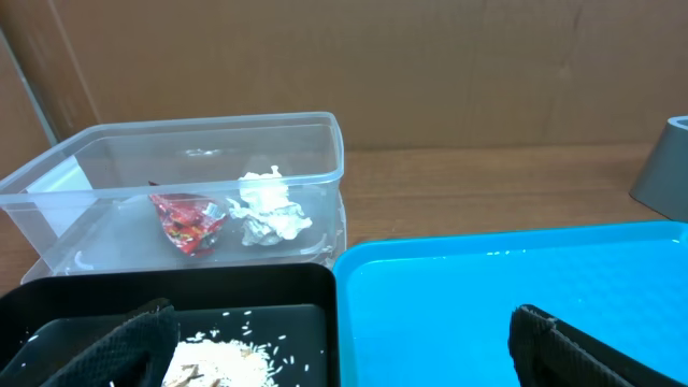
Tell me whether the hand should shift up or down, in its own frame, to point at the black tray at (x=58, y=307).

For pointing at the black tray at (x=58, y=307), the required vertical shift in the tool frame is down.

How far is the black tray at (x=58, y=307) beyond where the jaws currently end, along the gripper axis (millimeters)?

The along-axis distance from the fingertips to the black tray at (x=58, y=307) works out to 156 millimeters.

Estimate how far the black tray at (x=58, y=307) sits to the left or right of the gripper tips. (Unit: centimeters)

The left/right gap between the gripper fingers and the black tray at (x=58, y=307) measures 25.0 centimeters to the left.

